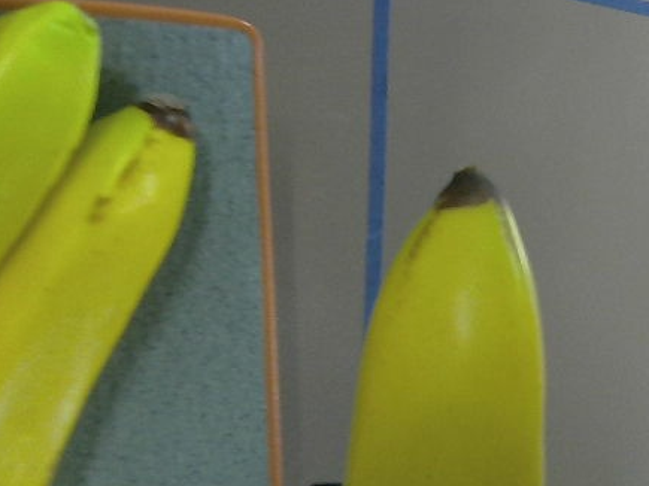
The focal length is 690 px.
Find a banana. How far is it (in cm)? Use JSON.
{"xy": [449, 403], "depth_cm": 11.6}
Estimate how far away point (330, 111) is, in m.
0.315
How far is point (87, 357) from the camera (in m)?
0.182
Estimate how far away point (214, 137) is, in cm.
21.8
